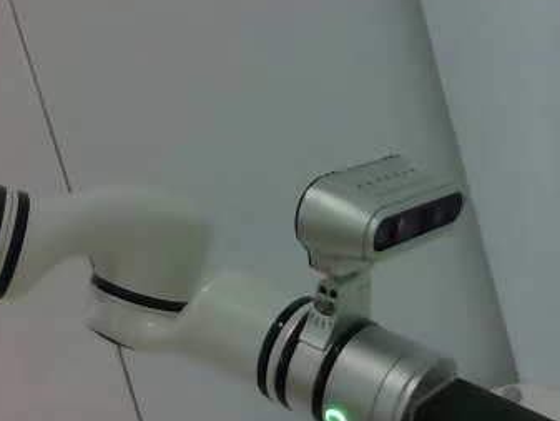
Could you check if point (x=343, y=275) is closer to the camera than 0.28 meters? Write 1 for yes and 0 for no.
0
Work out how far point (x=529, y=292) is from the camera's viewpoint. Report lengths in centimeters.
It's roughly 98.2 centimeters from the lens.
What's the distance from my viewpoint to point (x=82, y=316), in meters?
I'd say 0.913 meters.
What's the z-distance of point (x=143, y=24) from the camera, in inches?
Approximately 36.4 inches.
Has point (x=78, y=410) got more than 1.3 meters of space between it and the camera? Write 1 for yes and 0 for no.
0
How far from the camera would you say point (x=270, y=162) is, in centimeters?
The camera is 96.8 centimeters from point (x=270, y=162).
